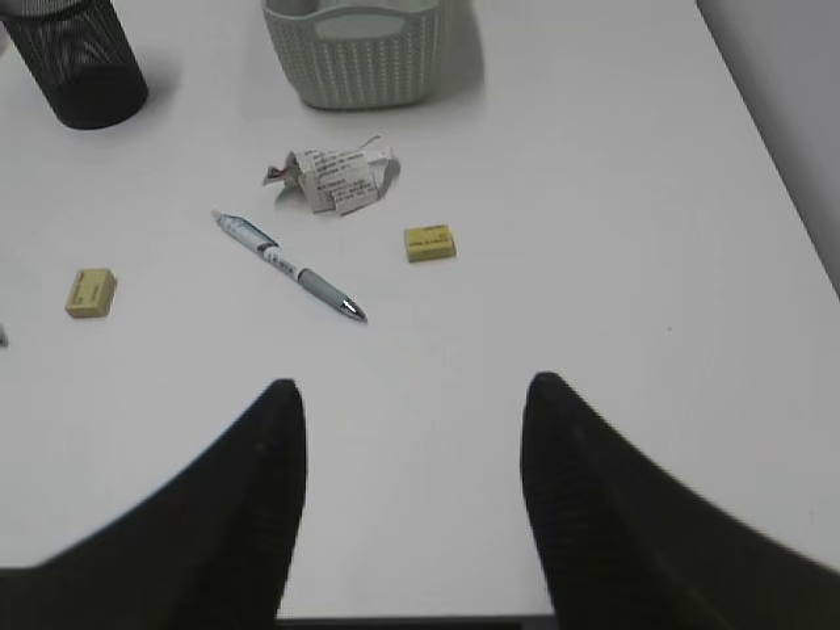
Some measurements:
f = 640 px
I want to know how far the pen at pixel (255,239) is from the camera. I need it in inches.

17.6

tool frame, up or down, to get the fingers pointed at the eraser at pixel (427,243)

down

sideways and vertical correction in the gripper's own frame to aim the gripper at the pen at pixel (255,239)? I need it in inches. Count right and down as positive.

[-4.2, 3.1]

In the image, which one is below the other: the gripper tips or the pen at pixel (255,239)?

the gripper tips

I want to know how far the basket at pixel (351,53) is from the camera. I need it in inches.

19.0

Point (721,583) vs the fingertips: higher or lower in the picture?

lower

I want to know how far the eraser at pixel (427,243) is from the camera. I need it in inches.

17.2

